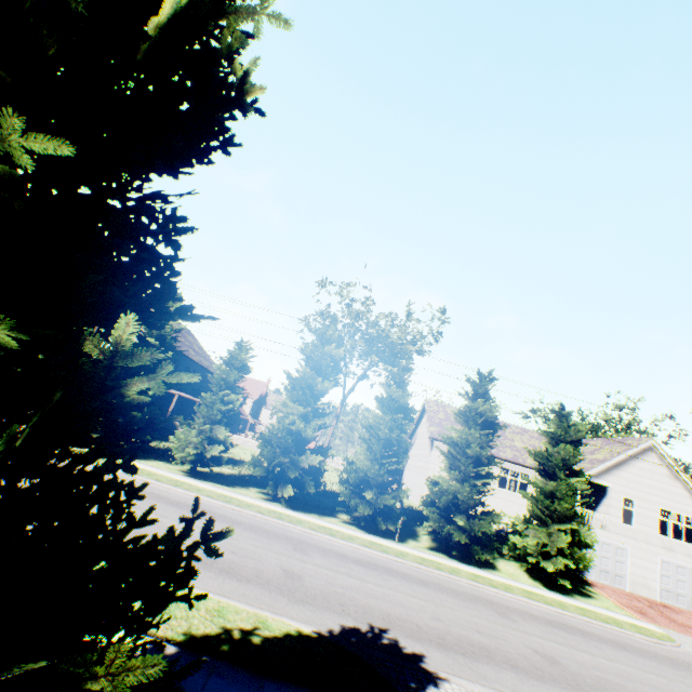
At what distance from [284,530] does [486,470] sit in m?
12.4

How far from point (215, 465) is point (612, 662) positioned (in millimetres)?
19400

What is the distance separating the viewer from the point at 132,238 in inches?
110

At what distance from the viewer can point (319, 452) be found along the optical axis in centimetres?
2192

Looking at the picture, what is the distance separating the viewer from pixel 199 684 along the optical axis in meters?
5.23

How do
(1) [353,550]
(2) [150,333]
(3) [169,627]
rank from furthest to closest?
(2) [150,333]
(1) [353,550]
(3) [169,627]

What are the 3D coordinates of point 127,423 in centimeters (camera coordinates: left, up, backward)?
(158, -56, -249)

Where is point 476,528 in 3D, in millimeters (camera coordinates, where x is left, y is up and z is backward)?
(-7255, -10145, -19266)

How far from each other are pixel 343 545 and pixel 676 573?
26.8 m

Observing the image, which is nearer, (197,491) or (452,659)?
(452,659)

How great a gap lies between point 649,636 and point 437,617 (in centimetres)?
1317

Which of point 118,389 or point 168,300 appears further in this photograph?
point 168,300

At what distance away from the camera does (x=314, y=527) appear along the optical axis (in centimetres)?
1716

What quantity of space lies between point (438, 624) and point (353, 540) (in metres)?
7.19

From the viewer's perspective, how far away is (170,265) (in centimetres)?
286

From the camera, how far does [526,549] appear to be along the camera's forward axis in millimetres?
20891

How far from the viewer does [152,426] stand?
257 centimetres

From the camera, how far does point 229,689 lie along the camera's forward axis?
5.32 meters

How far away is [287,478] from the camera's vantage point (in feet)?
68.8

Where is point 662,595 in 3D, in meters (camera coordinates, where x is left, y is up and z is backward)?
(-22.52, -17.75, -24.64)

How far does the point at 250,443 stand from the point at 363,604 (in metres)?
29.9

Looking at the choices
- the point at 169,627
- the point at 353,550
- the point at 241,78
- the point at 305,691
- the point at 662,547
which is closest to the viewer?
the point at 241,78

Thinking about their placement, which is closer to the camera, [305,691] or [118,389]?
[118,389]
